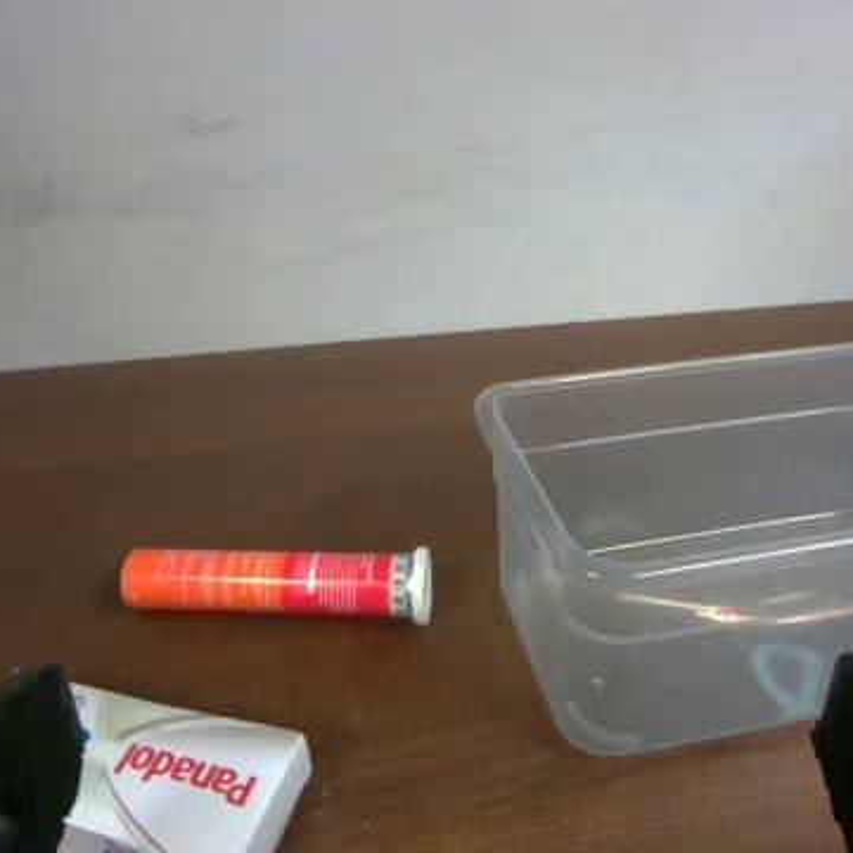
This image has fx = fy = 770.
Relative to the gripper's current aim, how far over and up or down is the white Panadol box at pixel 183,771?
A) 8.9 cm to the right / 13.9 cm up
B) 8.9 cm to the left / 13.9 cm up
C) 8.9 cm to the left / 13.9 cm down
D) 8.9 cm to the right / 13.9 cm down

C) 8.9 cm to the left / 13.9 cm down

From the tips of the fingers, how far forward along the approach axis is the orange tube at pixel 278,581?
A) 35.8 cm
B) 20.6 cm

B) 20.6 cm

Along the gripper's forward direction, how far do the fingertips have left to the white Panadol box at pixel 183,771?
A) 10.5 cm
B) 17.1 cm

A) 10.5 cm

Do you need to move left to be aligned with the orange tube at pixel 278,581?
A) No
B) Yes

B) Yes

